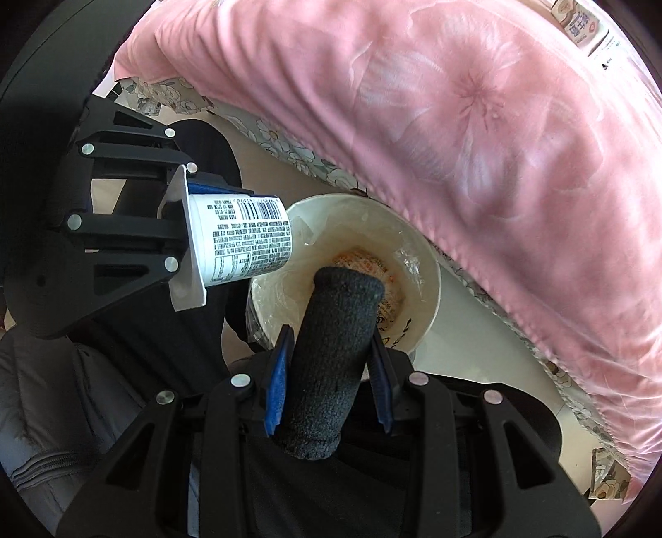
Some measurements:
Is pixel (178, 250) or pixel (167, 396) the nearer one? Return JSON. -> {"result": "pixel (167, 396)"}
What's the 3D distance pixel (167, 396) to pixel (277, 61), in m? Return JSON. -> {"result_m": 0.217}
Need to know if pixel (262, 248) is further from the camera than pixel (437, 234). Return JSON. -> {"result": false}
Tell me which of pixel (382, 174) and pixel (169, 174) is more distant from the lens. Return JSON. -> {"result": "pixel (382, 174)"}
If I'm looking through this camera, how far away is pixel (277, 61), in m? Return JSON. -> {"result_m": 0.143}
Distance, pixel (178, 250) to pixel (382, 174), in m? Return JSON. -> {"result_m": 0.154}
